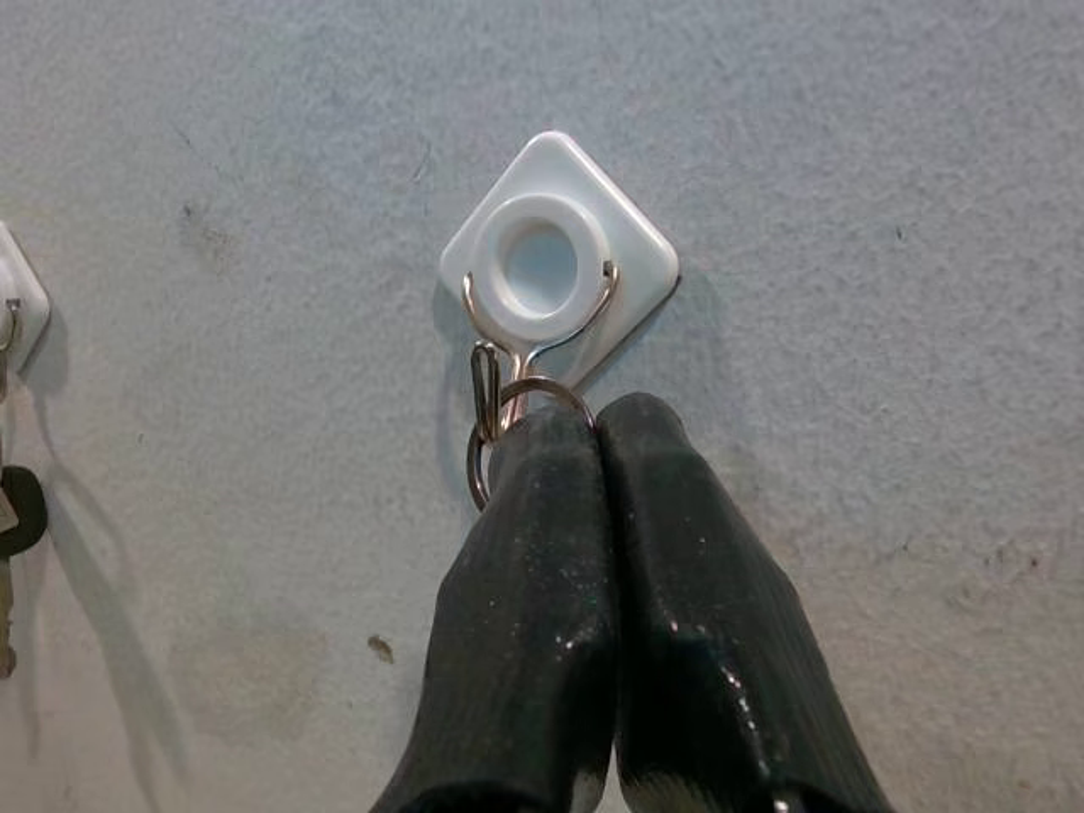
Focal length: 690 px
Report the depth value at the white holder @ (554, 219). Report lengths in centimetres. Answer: 14.1cm
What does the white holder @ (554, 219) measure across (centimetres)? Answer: 4.4cm
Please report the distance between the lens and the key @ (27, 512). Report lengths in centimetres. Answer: 26.8cm
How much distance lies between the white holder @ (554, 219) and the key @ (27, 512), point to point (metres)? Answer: 0.253m
